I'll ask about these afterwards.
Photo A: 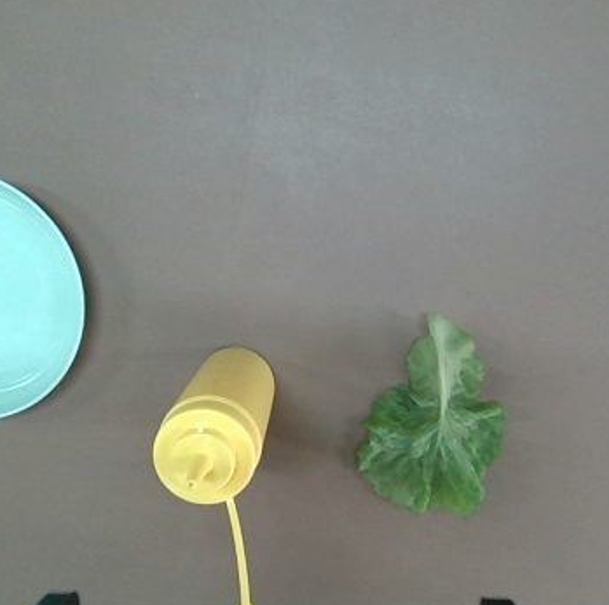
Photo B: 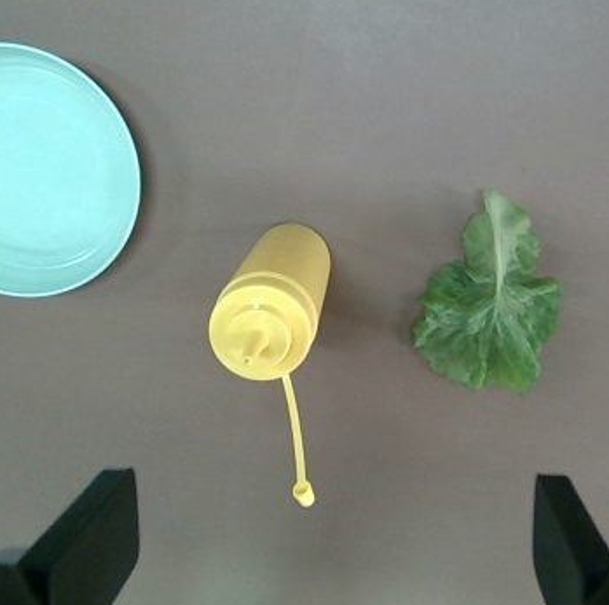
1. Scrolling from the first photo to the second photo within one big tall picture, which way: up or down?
down
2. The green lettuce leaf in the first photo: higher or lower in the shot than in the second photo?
lower
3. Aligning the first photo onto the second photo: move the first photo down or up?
up
